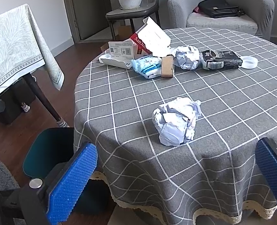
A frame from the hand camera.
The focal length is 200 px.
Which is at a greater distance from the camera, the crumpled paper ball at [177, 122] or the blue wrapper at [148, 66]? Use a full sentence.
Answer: Of the crumpled paper ball at [177, 122] and the blue wrapper at [148, 66], the more distant from the viewpoint is the blue wrapper.
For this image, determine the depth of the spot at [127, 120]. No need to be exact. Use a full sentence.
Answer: The spot at [127, 120] is at a depth of 28 centimeters.
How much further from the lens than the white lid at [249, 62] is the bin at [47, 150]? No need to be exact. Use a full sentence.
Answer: The depth of the bin at [47, 150] exceeds that of the white lid at [249, 62] by 38 centimeters.
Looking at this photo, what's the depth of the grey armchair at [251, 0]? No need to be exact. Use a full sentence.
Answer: Along the camera's viewing axis, the grey armchair at [251, 0] is 103 centimeters out.
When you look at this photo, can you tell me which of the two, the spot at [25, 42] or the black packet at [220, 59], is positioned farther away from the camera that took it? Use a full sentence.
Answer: Of the two, the spot at [25, 42] and the black packet at [220, 59], the farther is the spot at [25, 42].
